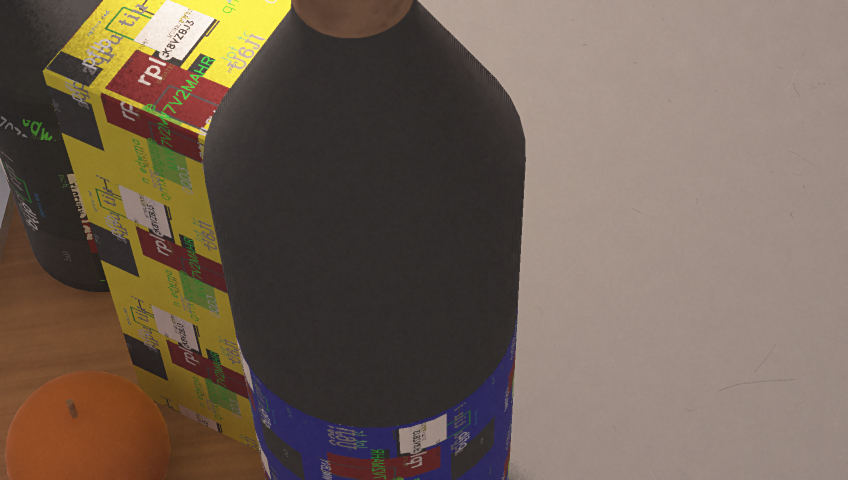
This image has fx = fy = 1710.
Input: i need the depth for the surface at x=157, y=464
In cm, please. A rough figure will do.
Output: 63cm
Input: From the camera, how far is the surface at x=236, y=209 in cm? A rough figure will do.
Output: 45cm
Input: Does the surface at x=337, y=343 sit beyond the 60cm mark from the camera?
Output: No
